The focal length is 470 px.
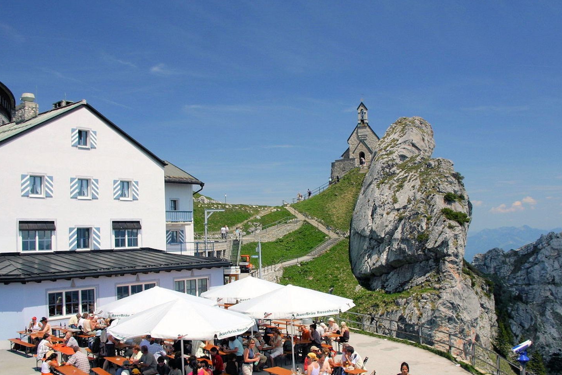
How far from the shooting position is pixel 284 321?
924 inches

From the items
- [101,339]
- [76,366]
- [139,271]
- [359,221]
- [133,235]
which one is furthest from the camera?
[359,221]

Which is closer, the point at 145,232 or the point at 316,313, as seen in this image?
the point at 316,313

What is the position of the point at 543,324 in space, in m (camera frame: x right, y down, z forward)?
(29.59, 15.42, 51.64)

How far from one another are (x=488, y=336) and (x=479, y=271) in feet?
38.2

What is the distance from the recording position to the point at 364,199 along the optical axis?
52128mm

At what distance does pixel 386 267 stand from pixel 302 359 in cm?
2774

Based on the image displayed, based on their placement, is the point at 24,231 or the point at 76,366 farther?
the point at 24,231

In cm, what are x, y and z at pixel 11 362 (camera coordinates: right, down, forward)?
(-1038, 674, 1796)

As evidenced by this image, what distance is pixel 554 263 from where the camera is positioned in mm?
59211

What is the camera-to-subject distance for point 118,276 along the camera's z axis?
25.1 meters

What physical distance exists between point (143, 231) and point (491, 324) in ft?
98.7

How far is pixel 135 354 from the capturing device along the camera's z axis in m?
13.2

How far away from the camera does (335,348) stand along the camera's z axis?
19929 millimetres

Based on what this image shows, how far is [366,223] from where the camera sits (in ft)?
160

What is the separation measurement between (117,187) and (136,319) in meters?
18.6

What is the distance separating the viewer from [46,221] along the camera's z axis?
26738 millimetres

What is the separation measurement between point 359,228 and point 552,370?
25914 millimetres

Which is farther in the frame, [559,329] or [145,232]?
[559,329]

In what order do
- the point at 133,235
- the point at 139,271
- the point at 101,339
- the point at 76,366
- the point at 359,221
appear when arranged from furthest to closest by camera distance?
the point at 359,221
the point at 133,235
the point at 139,271
the point at 101,339
the point at 76,366

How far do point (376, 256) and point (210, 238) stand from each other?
765 inches

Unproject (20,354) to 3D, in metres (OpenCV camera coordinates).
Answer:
(-10.88, 6.98, 19.50)

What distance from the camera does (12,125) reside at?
3214 centimetres
